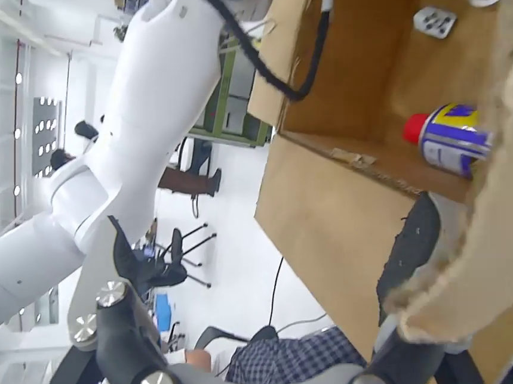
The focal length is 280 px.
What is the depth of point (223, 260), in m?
2.859
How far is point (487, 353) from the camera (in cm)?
13.9
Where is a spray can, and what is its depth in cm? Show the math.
Location: (450, 138)
Opposite edges: (435, 166), (460, 104)
Size in pixels = √((460 − 435)² + (166 − 104)²) = 67 px
Real size ≈ 6.1 cm
Depth = focal length × real size / size in pixels = 280 × 6.1 / 67 = 25.5 cm
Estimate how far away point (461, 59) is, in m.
0.298
